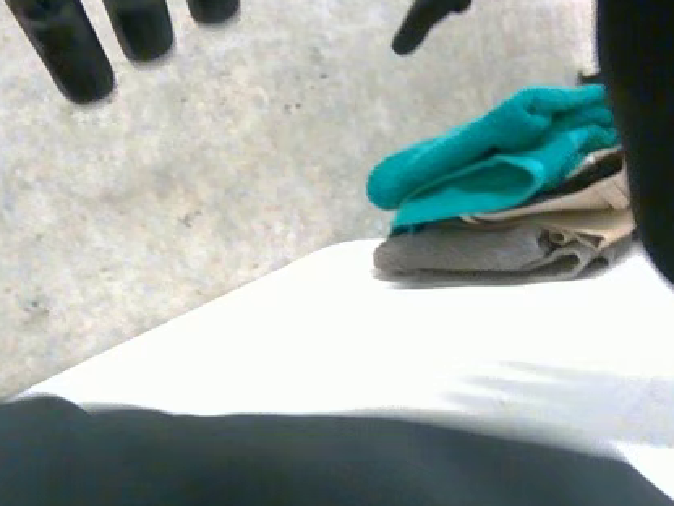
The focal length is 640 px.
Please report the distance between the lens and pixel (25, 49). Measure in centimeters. 63.7 cm
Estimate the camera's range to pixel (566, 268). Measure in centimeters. 53.5 cm
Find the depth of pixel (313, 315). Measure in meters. 0.618 m
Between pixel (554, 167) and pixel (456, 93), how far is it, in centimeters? 75.2 cm
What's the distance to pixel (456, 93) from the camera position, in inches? 47.4 in
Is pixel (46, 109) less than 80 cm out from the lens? yep
